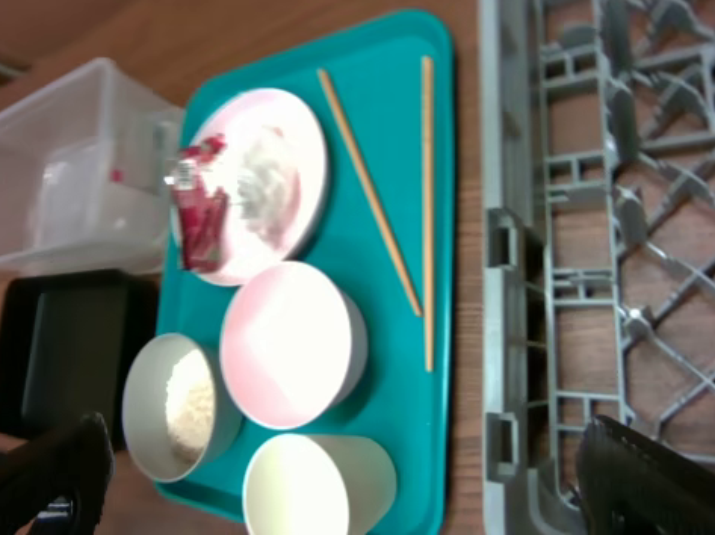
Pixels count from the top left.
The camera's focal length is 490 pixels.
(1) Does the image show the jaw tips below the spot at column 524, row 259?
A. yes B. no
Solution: A
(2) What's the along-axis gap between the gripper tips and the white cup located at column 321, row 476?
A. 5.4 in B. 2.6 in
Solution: A
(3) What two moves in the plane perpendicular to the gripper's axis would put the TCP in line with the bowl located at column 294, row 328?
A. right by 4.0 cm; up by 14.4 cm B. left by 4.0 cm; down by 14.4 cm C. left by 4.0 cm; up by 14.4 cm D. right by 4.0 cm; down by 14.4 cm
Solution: B
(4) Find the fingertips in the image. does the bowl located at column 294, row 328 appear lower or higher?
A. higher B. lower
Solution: A
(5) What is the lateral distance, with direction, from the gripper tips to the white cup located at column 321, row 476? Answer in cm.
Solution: left by 1.3 cm
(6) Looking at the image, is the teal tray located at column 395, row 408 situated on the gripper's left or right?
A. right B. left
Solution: A
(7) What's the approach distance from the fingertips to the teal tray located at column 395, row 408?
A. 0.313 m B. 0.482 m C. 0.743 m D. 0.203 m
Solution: D
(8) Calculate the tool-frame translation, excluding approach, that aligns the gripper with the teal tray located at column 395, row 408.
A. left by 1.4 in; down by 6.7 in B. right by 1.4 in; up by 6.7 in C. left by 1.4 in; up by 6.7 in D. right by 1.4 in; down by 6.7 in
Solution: D
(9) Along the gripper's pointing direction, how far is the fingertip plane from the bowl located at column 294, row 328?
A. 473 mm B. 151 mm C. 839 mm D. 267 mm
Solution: D
